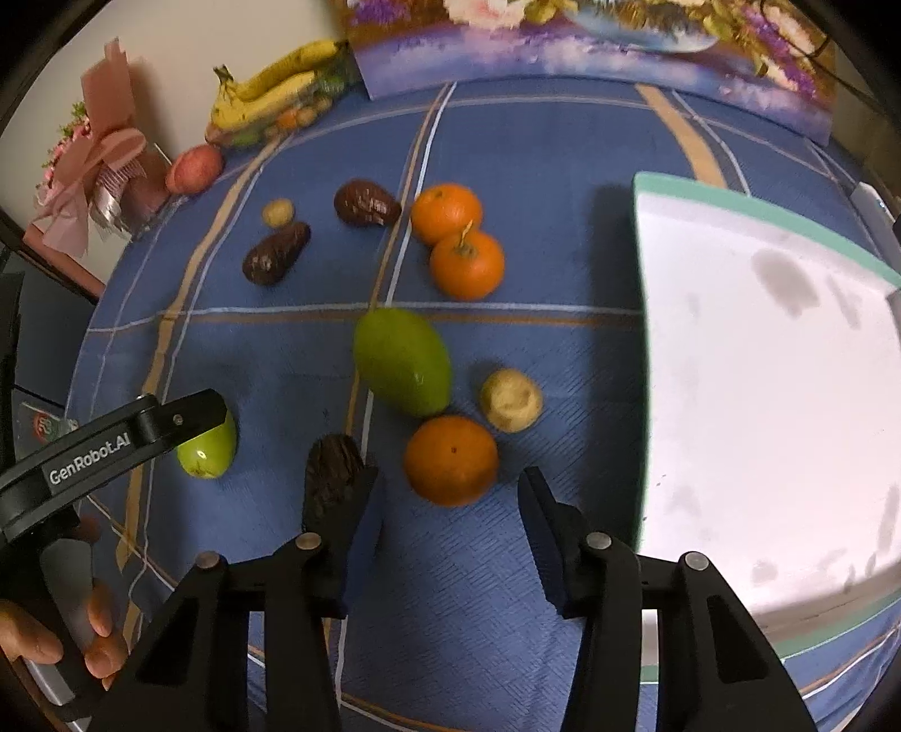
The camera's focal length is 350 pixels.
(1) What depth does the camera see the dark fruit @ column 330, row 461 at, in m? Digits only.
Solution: 0.137
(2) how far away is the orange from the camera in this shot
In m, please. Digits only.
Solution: 0.120
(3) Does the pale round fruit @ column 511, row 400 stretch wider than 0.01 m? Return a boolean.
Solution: true
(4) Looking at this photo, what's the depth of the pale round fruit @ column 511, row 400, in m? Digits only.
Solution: 0.127
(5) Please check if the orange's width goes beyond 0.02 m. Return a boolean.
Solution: true
